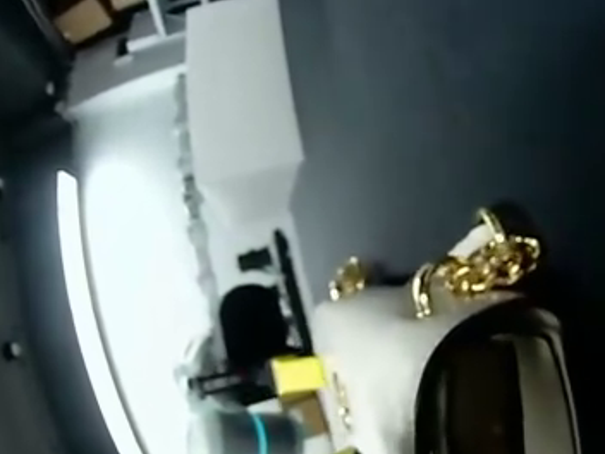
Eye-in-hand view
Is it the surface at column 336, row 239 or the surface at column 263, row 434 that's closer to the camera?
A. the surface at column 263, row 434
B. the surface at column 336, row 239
B.
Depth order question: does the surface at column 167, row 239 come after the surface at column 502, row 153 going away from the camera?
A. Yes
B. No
A.
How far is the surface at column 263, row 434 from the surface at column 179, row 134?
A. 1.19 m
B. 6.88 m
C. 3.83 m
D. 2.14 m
D.
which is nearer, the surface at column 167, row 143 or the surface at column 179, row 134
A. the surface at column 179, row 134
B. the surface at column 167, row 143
A.
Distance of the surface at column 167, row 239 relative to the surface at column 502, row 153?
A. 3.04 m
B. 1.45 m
A.
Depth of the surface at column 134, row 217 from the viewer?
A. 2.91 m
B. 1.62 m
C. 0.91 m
A.
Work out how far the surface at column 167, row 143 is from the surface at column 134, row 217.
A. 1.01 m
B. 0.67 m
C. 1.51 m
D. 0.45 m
B.
